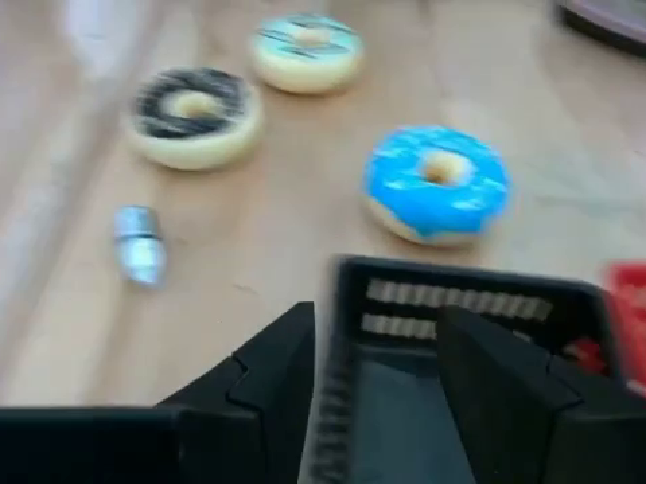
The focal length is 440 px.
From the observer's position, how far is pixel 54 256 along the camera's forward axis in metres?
0.244

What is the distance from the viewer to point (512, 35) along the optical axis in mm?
400

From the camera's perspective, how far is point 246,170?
285 mm

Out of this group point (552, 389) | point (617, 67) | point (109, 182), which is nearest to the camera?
point (552, 389)

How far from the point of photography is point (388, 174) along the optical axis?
0.245 meters

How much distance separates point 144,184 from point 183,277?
0.077 meters

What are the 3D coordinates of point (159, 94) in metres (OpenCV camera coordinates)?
(-0.106, -0.096, 0.283)

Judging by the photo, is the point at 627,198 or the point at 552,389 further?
the point at 627,198

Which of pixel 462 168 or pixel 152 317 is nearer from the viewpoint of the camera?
pixel 152 317

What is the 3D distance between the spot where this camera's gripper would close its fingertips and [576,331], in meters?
0.124

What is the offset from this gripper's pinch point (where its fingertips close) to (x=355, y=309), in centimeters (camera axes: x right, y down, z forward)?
(0.3, 1.2, 9.1)

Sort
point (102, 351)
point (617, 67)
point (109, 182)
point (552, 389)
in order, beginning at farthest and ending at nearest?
1. point (617, 67)
2. point (109, 182)
3. point (102, 351)
4. point (552, 389)

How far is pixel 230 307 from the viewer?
0.227 m

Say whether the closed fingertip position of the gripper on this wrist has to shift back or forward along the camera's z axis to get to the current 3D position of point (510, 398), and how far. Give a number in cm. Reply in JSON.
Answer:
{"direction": "back", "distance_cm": 4.0}

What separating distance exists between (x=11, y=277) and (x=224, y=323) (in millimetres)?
121

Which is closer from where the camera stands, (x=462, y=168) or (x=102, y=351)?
(x=102, y=351)

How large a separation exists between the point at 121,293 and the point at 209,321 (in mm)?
51

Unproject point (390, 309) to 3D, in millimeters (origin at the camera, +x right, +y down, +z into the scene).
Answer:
(31, 31, 199)

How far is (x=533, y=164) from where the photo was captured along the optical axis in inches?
11.65

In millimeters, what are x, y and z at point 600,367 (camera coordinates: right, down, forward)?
(109, 49, 167)

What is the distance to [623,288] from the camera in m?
0.178

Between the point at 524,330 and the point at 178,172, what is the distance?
222mm

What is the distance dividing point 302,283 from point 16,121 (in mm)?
243

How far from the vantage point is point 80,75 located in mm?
342

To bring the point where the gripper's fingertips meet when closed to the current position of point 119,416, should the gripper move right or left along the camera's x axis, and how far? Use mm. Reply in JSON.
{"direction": "left", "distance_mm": 29}

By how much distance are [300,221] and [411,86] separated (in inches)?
6.44

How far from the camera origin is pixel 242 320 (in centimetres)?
22.2
